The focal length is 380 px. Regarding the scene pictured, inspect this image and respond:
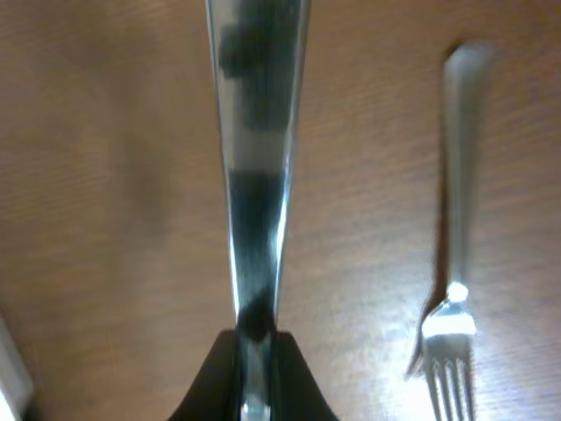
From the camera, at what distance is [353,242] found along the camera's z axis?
0.198 meters

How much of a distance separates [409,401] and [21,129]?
0.837 feet

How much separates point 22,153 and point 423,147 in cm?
19.8

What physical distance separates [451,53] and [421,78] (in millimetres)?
17

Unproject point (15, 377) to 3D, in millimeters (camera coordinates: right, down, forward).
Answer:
(-149, 94, 201)

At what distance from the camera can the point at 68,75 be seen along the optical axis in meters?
0.172

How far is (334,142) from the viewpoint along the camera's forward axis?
18.5cm

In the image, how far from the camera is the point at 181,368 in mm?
212

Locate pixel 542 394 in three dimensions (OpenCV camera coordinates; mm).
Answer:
(149, 105, 226)

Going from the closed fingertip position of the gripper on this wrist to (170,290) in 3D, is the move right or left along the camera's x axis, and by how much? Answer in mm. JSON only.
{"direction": "left", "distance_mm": 52}

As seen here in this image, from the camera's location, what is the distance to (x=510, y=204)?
0.197 metres

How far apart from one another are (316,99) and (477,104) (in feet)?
0.249

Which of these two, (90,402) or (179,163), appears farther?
(90,402)

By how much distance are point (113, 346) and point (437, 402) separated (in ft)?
0.616

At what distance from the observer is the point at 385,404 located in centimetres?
22.3

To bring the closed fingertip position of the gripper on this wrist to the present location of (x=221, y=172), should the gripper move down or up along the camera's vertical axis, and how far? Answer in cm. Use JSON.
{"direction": "up", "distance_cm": 5.3}

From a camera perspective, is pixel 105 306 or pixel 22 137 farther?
pixel 105 306

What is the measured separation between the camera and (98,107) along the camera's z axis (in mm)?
176

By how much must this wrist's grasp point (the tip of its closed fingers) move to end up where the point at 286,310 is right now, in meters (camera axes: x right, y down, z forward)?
(0.010, 0.019, 0.111)

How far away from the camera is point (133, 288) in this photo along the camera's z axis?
0.199m

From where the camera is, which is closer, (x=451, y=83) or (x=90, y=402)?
(x=451, y=83)

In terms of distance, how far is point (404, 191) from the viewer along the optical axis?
193mm

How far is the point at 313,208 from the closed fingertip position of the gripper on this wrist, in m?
0.107

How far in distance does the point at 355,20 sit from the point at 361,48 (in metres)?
0.012

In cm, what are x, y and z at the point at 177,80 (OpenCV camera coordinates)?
(-4.9, -6.1, 17.5)
